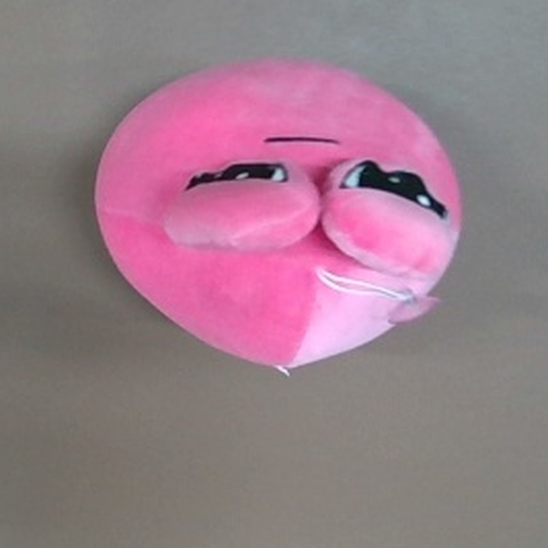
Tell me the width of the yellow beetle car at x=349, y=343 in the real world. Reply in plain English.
This photo doesn't show any yellow beetle car.
